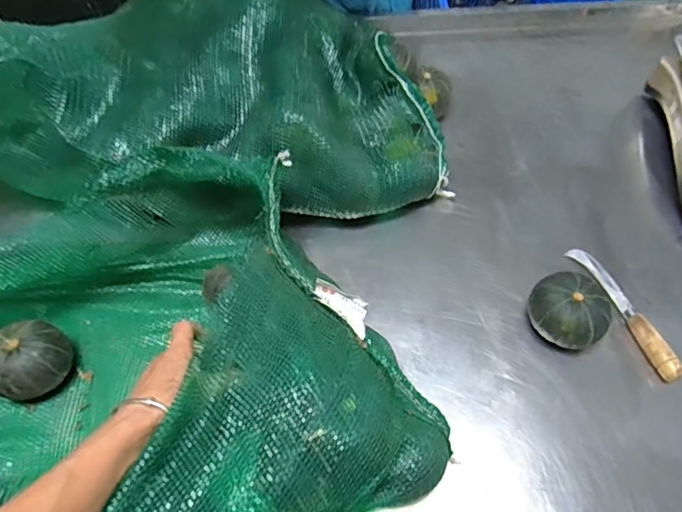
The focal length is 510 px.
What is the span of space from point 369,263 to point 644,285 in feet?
1.20

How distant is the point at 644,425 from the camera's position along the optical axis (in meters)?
0.54

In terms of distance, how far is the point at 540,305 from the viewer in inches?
22.98

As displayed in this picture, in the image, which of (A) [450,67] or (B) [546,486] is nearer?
(B) [546,486]

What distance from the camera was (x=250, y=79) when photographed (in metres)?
0.68

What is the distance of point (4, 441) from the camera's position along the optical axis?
575mm

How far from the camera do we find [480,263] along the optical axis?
2.212 ft

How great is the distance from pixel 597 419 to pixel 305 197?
0.44 metres

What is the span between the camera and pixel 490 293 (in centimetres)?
64.7

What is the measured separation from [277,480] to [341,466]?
54 mm

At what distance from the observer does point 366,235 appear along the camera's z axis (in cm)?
71.5

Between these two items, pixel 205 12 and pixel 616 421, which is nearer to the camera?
pixel 616 421

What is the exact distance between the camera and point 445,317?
2.075ft

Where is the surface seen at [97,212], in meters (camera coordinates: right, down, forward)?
(-0.282, -0.051, 0.615)

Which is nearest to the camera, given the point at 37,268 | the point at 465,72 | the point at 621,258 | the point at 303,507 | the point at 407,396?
the point at 303,507

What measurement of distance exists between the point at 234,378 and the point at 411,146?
403 millimetres

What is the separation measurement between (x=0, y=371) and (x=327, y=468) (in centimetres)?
36.7

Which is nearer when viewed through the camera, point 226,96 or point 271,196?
point 271,196

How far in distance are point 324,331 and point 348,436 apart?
4.43 inches

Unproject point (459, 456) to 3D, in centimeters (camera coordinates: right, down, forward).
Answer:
(13.1, 21.9, 54.6)

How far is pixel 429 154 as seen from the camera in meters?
0.69

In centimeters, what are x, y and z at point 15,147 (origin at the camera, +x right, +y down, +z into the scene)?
(-40.2, -13.5, 66.6)

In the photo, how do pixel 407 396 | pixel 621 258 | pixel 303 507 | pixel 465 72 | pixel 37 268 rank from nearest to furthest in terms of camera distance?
pixel 303 507, pixel 407 396, pixel 37 268, pixel 621 258, pixel 465 72
